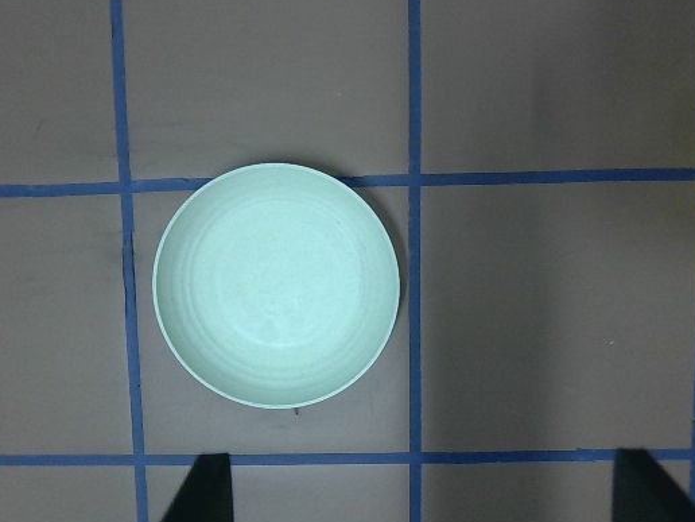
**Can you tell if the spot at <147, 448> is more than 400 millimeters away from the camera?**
Yes.

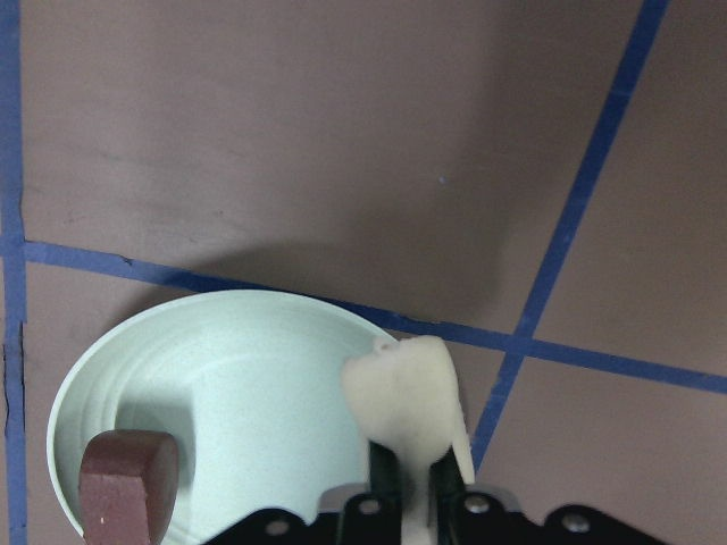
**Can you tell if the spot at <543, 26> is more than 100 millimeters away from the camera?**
Yes.

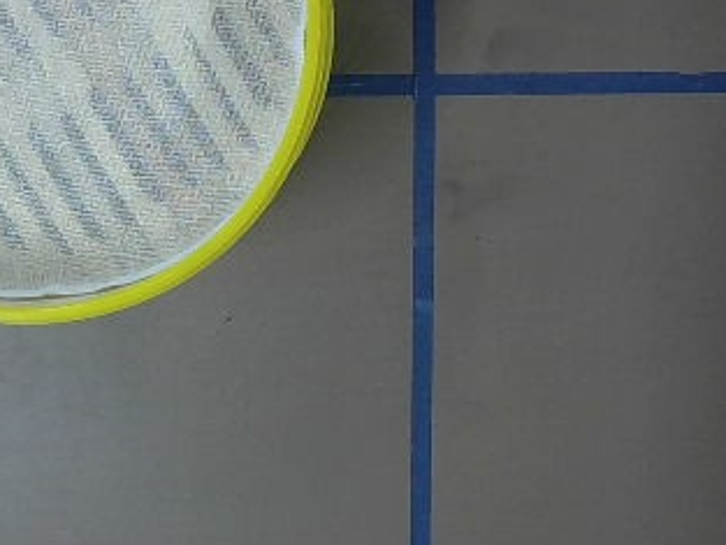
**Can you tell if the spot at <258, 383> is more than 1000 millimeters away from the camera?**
No.

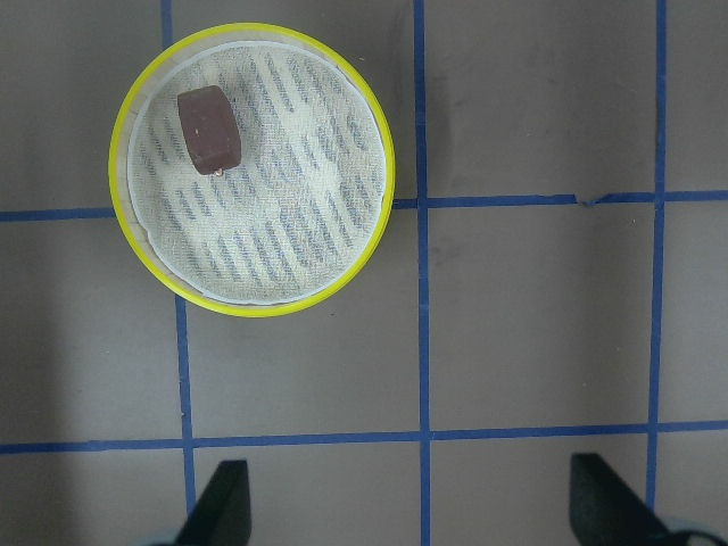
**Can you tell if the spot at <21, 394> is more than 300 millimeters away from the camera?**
Yes.

